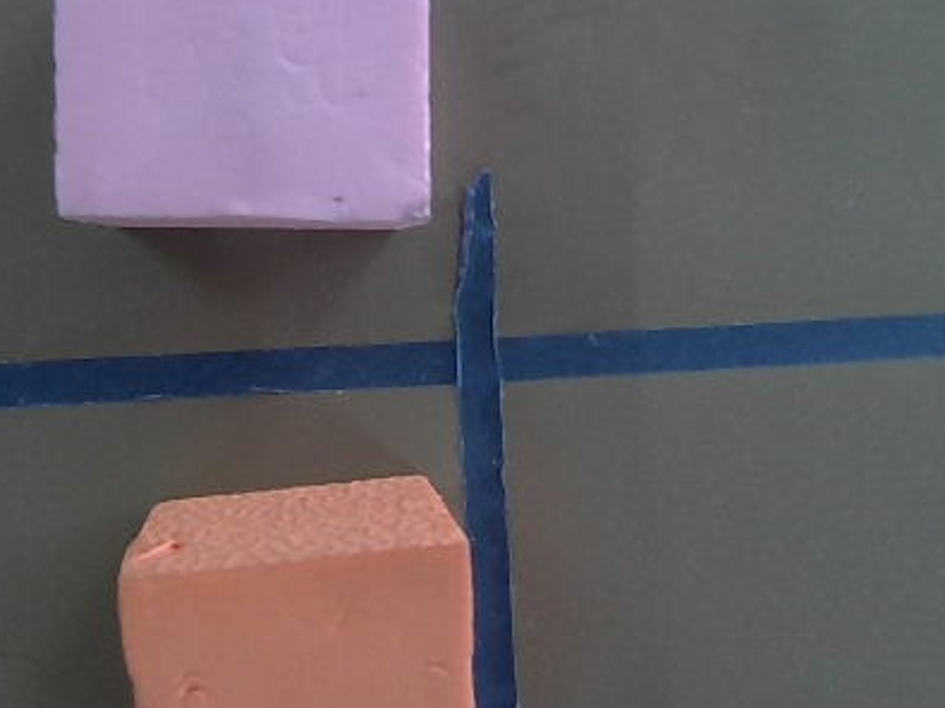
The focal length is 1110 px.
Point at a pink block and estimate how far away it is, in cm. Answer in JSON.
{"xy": [240, 34], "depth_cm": 20.0}
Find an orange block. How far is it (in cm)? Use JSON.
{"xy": [300, 644], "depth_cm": 19.4}
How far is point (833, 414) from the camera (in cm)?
26.3
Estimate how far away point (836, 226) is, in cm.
26.6
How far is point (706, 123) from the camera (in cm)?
26.6
